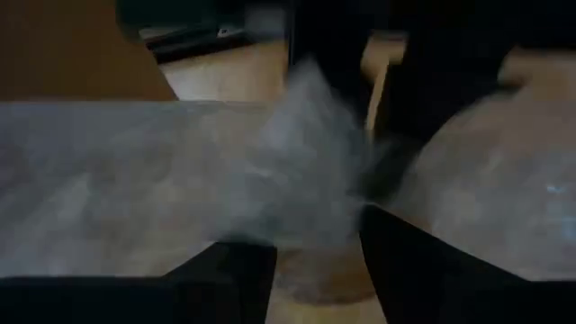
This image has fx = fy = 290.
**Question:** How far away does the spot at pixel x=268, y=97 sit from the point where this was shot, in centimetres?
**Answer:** About 38 centimetres.

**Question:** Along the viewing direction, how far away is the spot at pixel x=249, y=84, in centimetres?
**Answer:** 41 centimetres from the camera.

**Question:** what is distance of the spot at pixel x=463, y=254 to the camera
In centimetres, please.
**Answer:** The spot at pixel x=463, y=254 sits about 7 centimetres away.

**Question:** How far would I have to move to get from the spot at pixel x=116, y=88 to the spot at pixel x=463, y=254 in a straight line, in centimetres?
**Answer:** Looks like 29 centimetres.

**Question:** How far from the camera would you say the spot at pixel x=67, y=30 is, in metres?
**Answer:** The spot at pixel x=67, y=30 sits about 0.22 metres away.

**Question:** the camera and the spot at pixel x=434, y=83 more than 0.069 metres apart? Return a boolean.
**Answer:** true

